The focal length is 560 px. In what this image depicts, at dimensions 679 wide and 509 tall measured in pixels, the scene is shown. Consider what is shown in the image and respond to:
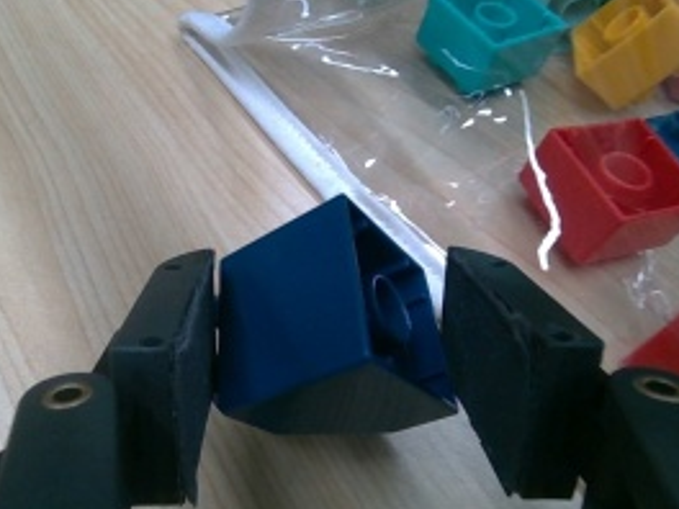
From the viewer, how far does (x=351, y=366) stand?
0.078m

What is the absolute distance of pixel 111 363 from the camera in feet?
0.217

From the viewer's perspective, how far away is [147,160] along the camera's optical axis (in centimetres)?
15.4

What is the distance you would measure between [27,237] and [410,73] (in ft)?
0.428

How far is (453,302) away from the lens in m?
0.096

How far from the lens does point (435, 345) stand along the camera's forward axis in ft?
0.331

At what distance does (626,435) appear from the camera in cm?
6.4

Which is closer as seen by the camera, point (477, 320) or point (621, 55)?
point (477, 320)

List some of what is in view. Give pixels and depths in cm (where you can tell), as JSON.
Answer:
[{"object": "dark blue brick", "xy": [315, 322], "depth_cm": 8.3}, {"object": "clear plastic bag", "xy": [304, 158]}]

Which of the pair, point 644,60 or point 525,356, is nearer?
point 525,356

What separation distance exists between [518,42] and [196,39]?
0.102m

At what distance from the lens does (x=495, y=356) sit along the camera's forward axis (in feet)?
0.266

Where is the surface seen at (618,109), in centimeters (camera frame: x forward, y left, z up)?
(19.4, -9.2, 4.8)

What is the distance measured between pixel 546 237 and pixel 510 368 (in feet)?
0.308

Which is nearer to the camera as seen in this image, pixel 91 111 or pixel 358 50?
pixel 91 111

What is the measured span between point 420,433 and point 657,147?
0.326ft

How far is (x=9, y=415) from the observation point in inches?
4.38

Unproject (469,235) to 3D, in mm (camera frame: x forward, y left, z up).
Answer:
(158, -35, 5)
